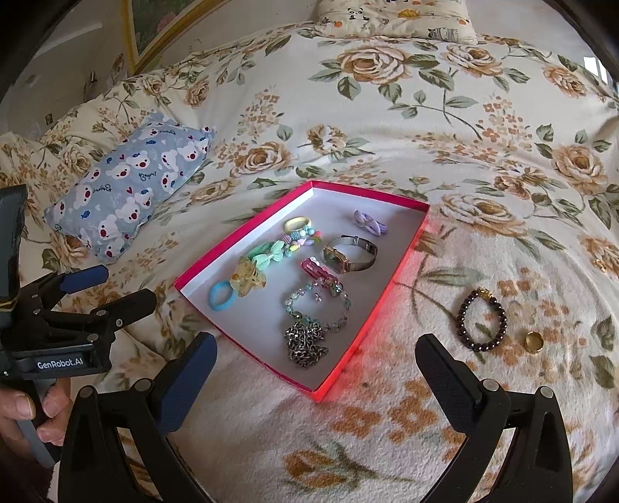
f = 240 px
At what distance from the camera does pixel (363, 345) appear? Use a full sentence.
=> From where the picture was taken, pixel (363, 345) is about 0.193 meters away.
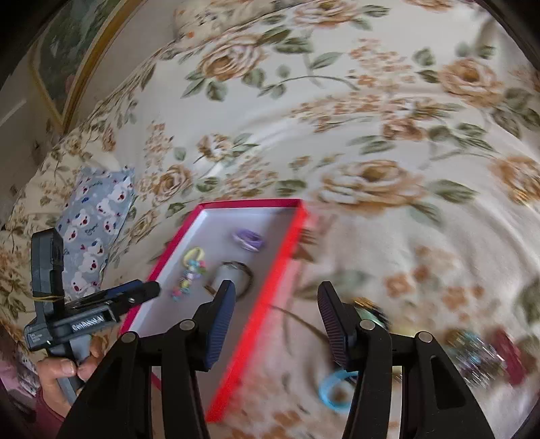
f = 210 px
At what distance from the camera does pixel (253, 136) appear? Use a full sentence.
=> From where the picture was taken, pixel (253, 136) is about 0.479 meters away.
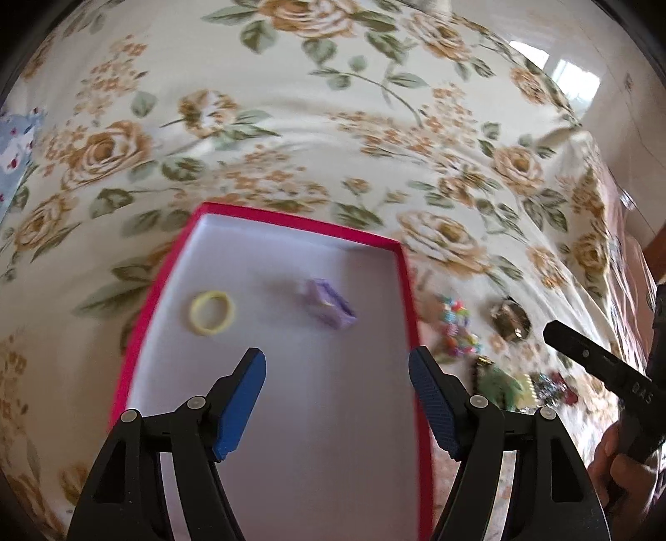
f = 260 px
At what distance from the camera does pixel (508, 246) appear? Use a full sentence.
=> From where the picture was taken, pixel (508, 246) is about 0.368 meters away.
